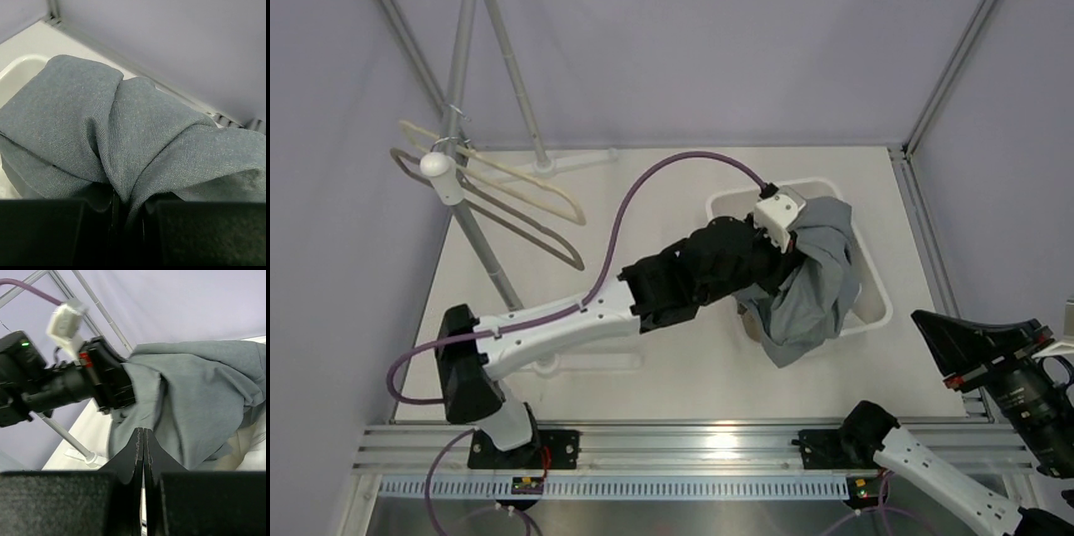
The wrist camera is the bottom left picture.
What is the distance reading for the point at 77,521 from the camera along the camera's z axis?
0.098 ft

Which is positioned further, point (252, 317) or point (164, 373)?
point (252, 317)

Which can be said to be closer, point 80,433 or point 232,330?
point 232,330

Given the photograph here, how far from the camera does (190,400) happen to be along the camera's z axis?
0.298 meters

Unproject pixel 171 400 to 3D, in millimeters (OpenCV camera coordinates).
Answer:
(54, -4, 298)

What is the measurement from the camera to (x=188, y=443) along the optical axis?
291 mm

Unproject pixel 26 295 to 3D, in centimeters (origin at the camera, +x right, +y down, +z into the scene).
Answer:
(-44.6, -45.2, 93.2)

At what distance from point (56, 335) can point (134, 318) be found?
2.603ft

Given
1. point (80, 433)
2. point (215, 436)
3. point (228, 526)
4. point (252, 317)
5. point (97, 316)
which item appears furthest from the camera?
point (97, 316)

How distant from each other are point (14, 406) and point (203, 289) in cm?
71.7

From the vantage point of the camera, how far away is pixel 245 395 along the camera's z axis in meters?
0.334

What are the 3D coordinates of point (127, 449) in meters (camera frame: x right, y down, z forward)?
(-0.002, 0.023, 0.105)

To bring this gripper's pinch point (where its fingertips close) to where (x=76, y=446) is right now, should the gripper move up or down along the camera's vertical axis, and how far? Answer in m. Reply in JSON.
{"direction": "down", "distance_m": 0.122}

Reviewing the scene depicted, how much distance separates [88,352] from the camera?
278 mm

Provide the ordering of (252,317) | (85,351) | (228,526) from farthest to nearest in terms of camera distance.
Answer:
(252,317), (85,351), (228,526)

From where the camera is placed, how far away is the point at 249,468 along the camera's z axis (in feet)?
1.186

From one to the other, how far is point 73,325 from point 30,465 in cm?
87.4

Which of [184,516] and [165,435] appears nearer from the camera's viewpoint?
[184,516]

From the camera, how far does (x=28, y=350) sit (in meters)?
0.288

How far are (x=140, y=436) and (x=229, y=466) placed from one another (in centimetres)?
37.0

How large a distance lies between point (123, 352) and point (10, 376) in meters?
0.984

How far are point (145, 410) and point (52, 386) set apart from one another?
133 mm

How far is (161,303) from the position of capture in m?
0.871

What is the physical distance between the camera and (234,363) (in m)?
0.326

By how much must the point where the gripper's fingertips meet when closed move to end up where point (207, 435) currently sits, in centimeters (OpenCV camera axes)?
(9.9, 2.6, 15.5)

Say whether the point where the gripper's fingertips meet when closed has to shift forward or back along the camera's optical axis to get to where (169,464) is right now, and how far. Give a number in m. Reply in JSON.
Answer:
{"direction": "back", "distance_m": 0.064}

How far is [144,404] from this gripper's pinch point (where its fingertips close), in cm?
14.5
